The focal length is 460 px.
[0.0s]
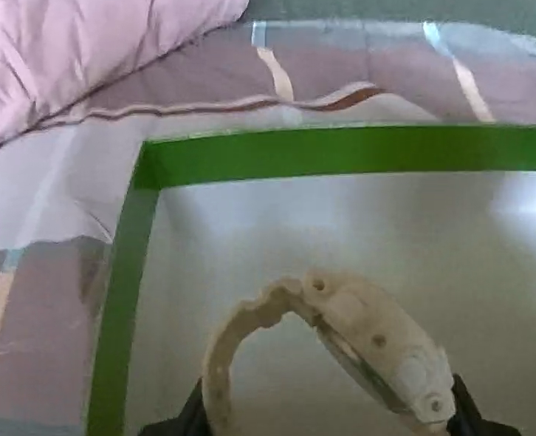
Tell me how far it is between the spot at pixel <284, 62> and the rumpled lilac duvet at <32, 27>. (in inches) 9.7 inches.
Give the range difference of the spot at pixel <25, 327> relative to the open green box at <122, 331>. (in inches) 2.5 inches.
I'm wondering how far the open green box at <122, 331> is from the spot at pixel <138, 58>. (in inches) 13.0 inches.
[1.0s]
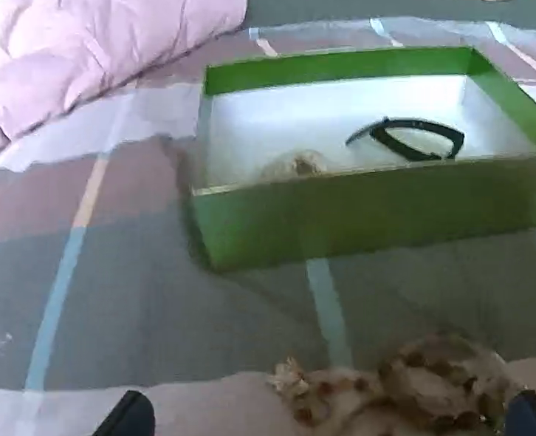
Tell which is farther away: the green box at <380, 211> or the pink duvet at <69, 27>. The pink duvet.
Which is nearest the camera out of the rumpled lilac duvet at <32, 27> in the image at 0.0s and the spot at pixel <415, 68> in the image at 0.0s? The rumpled lilac duvet at <32, 27> in the image at 0.0s.
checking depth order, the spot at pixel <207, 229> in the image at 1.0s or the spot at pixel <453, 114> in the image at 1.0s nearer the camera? The spot at pixel <207, 229> in the image at 1.0s.
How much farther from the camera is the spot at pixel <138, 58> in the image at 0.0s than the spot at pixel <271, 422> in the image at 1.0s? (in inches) 7.9 inches.
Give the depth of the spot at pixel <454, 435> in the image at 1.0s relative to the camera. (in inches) 8.1 inches.
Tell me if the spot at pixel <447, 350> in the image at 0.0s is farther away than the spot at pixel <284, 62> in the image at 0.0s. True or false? False.
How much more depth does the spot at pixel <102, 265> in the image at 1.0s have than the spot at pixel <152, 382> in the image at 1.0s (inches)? 3.2 inches.
